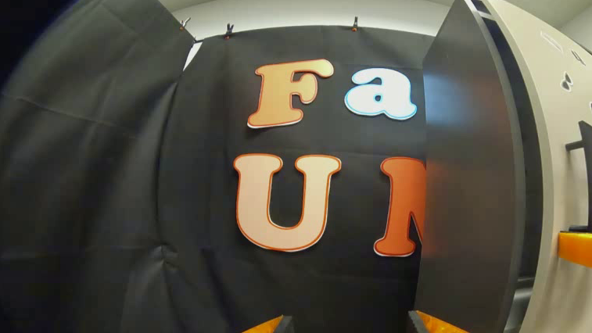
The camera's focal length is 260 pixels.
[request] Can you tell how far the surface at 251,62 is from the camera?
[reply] Around 94.6 centimetres.
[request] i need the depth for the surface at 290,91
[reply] It's about 86.3 centimetres away.
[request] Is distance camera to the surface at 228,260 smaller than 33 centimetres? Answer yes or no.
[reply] No
